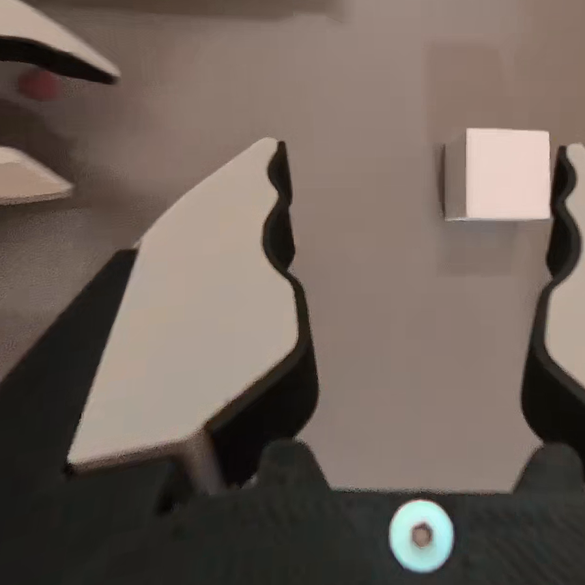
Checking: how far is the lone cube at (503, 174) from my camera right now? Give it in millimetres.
260 millimetres

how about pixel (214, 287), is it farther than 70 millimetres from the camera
yes

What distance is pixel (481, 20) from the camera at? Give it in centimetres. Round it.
30 centimetres

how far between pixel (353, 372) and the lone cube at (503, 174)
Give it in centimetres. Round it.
14 centimetres

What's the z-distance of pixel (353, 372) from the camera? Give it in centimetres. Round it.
32 centimetres

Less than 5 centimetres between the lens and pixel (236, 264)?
no

